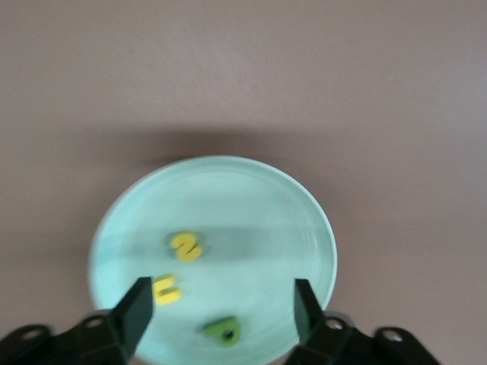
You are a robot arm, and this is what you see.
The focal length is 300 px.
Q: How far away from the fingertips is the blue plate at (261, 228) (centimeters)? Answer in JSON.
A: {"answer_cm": 10.6}
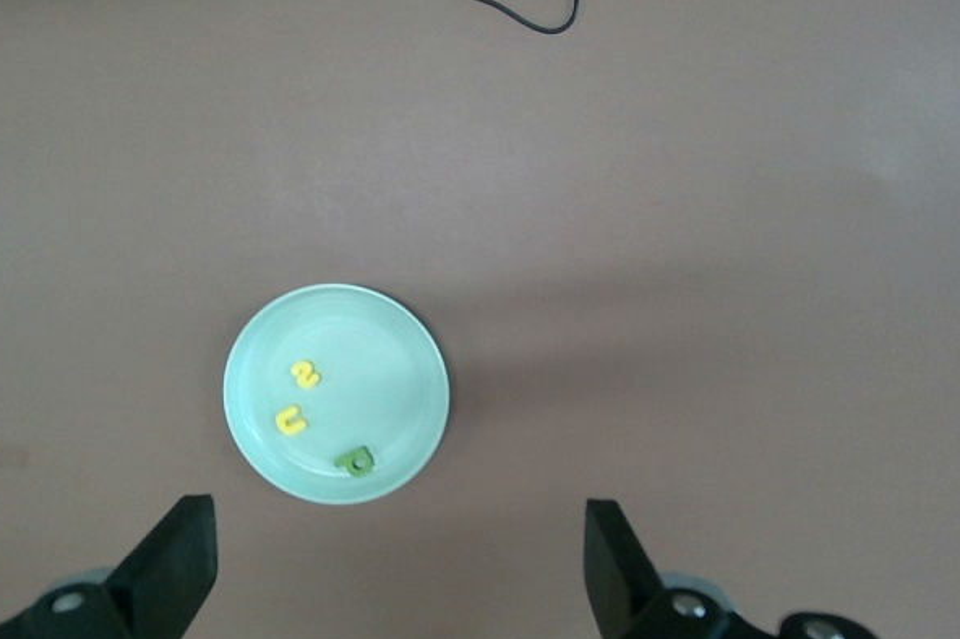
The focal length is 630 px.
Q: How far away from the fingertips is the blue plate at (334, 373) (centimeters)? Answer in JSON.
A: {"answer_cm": 41.9}
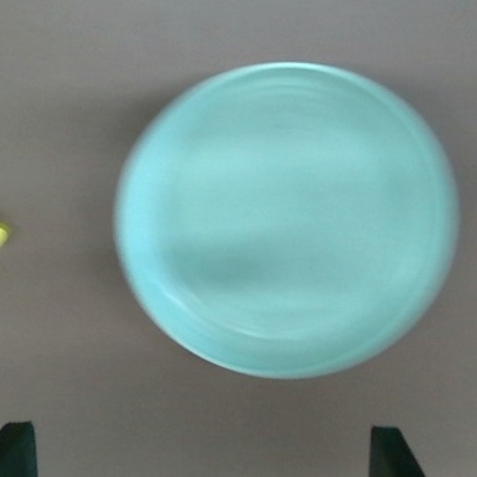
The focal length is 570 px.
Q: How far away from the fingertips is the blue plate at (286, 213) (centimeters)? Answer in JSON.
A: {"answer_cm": 21.2}
